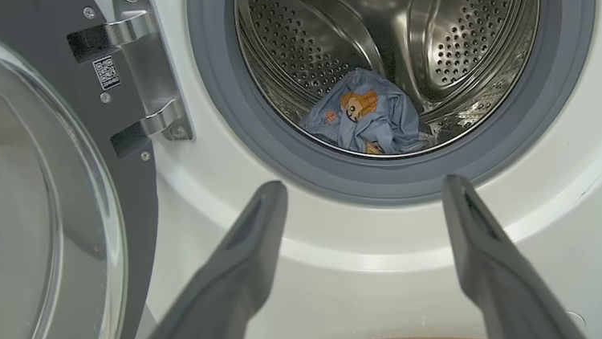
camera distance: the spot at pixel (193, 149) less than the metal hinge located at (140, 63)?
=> No.
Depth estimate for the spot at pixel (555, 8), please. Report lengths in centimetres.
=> About 26.5 centimetres.
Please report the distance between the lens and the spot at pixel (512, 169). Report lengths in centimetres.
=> About 34.6 centimetres.
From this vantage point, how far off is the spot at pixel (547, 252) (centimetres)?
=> About 37.6 centimetres.
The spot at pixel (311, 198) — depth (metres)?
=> About 0.389 metres.
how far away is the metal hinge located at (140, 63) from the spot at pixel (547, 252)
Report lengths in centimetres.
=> About 40.6 centimetres.
